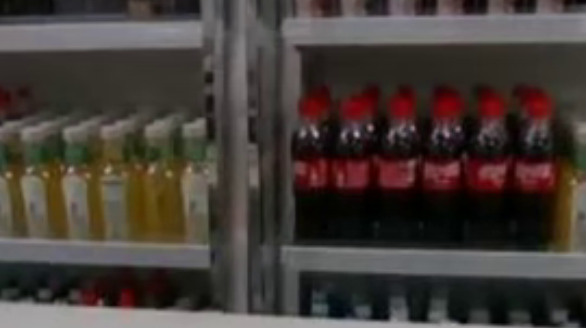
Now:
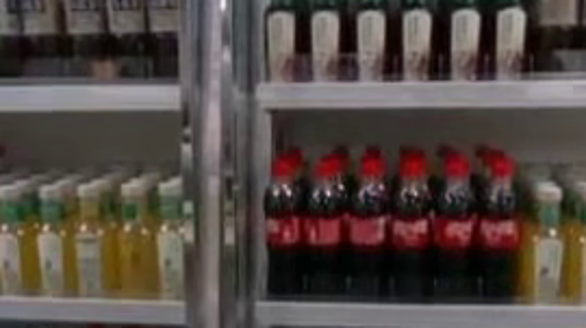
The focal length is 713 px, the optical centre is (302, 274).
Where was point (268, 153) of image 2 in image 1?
[296, 92]
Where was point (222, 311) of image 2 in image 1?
[250, 255]
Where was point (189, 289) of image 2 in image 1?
[216, 233]
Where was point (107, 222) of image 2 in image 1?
[132, 164]
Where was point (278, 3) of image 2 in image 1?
out of view
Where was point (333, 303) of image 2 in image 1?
[360, 248]
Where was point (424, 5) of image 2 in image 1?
out of view
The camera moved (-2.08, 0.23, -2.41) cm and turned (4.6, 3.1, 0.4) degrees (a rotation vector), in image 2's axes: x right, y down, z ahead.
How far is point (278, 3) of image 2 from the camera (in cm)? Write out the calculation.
In image 1: out of view, so can't triangulate
Depth ≈ 115.1 cm
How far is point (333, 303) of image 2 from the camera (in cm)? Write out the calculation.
In image 1: (360, 248)
Lens distortion: small
Without the rotation = (360, 248) rotated by (-4.6, -3.1, -0.4) degrees = (321, 305)
Shift in x = 321 - 333 = -12 px
Pixels from centre = 321 - 302 = 19 px
Depth = (focal length · move right - pixels from centre · move ahead) / shift = (713 · (-2.08) - 19 · (-2.41)) / (-12) = (-1483.04 - (-45.79)) / (-12) = -1437.25 / (-12) = 119.8 cm
